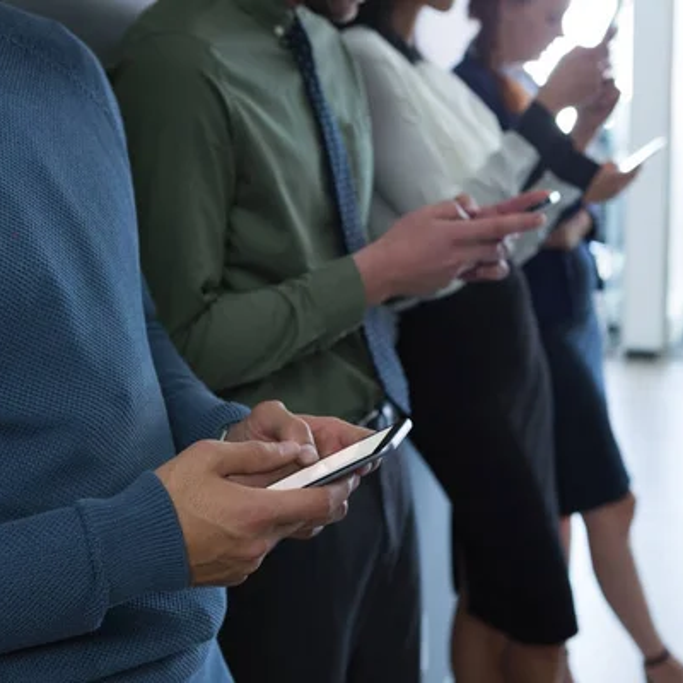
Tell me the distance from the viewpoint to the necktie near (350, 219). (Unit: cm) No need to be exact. approx. 205 cm
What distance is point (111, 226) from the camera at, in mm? approx. 1604 mm
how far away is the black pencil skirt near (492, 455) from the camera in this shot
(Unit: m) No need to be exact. approx. 2.41 m
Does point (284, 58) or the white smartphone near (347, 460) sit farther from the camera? point (284, 58)
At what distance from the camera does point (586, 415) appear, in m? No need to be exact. approx. 2.88 m
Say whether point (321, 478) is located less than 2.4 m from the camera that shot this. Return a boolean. true
